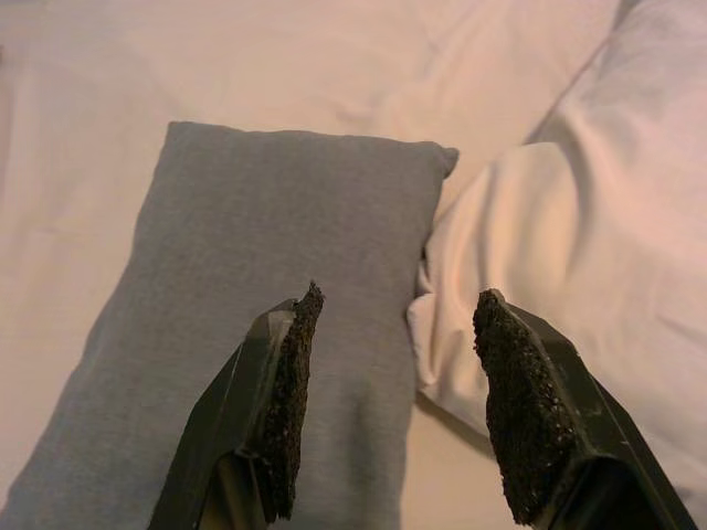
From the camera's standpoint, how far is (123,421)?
0.808 feet

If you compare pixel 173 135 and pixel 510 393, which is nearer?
pixel 510 393

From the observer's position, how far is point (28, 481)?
25.2 centimetres

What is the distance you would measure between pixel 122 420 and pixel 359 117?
1.293ft

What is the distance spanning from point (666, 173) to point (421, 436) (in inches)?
9.39

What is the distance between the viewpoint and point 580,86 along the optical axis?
38.9 centimetres

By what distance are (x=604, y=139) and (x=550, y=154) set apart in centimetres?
3.6

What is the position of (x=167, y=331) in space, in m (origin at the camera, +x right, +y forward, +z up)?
(-0.109, 0.264, -0.043)

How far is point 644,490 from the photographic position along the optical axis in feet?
0.20

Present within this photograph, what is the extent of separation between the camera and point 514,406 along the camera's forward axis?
0.284ft

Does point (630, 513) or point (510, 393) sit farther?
point (510, 393)

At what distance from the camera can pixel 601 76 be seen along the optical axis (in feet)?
1.21

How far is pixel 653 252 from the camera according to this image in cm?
25.1

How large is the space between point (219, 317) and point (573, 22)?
59.6 centimetres

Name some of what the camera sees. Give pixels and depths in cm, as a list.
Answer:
- large cream pillow (554, 253): 27.6 cm

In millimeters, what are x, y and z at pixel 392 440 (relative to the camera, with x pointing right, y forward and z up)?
(22, 249, -100)

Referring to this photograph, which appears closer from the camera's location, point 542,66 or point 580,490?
point 580,490

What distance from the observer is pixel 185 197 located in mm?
330
